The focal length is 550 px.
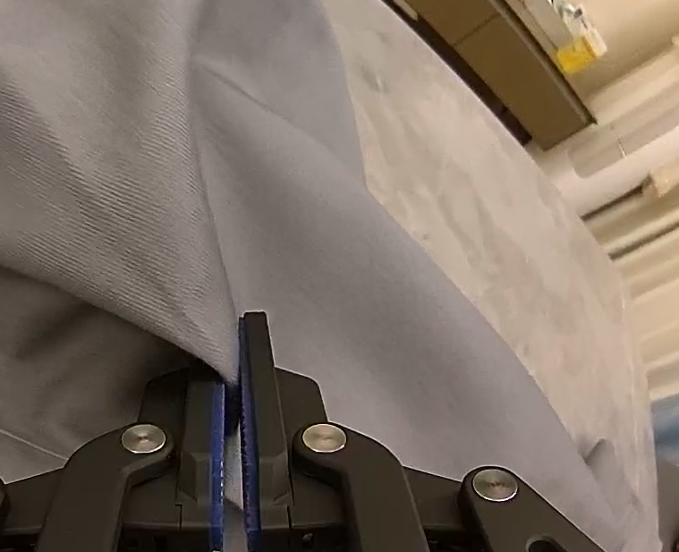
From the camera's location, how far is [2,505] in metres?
0.064

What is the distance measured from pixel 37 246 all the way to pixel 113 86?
38 millimetres

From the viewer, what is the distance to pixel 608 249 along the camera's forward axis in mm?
2224

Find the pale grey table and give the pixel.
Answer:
(483, 201)

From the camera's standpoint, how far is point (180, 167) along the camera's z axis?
0.106m

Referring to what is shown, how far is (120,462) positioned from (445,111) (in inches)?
19.48

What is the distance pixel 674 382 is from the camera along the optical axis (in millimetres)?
1847

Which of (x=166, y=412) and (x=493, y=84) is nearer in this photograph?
(x=166, y=412)

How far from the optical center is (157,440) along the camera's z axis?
0.269 feet

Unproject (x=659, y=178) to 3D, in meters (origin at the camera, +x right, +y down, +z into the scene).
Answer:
(1.335, -0.329, 1.996)

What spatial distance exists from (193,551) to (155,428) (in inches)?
0.86

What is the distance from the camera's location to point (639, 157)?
1.938 meters

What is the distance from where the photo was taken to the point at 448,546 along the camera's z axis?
0.078 m

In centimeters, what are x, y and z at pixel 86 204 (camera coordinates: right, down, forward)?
(-4.8, -1.3, 9.8)

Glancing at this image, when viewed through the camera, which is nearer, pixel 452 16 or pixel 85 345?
pixel 85 345

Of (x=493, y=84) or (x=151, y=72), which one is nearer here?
(x=151, y=72)

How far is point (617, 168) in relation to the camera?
2004mm

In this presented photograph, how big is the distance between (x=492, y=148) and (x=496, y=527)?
1.783ft
